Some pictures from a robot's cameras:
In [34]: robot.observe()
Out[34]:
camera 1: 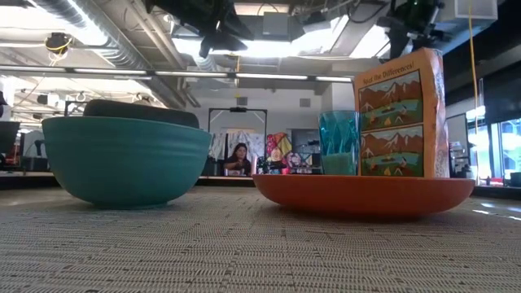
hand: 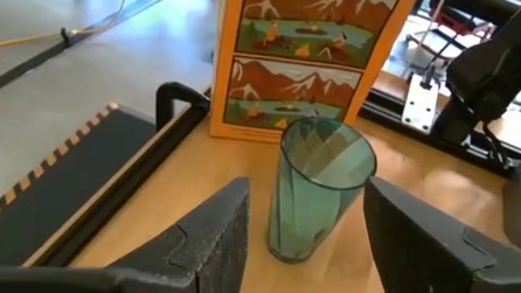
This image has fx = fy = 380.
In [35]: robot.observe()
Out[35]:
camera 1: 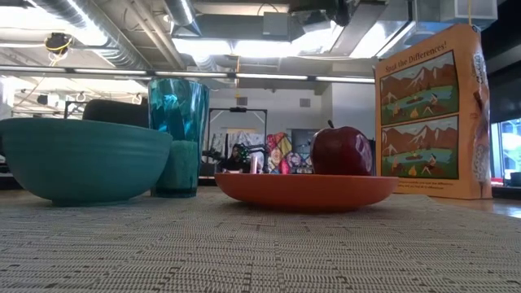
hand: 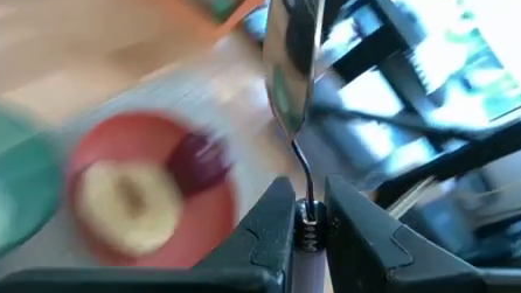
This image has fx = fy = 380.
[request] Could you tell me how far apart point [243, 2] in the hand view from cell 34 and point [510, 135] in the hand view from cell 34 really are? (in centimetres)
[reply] 57.4
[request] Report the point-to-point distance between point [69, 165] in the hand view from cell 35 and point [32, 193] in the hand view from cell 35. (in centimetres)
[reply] 15.6
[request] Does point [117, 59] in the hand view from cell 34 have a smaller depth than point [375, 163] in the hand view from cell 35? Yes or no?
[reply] No.
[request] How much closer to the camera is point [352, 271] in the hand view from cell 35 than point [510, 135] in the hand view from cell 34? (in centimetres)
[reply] 60.2
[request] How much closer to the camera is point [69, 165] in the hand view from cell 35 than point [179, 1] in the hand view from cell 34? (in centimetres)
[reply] 220.2
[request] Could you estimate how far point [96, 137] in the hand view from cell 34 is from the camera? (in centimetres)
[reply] 158.2
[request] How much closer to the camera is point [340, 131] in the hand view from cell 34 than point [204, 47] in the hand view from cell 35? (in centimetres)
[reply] 25.0
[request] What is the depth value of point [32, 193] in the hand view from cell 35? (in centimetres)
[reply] 24.3
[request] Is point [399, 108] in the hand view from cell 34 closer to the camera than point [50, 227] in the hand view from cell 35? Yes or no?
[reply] No.
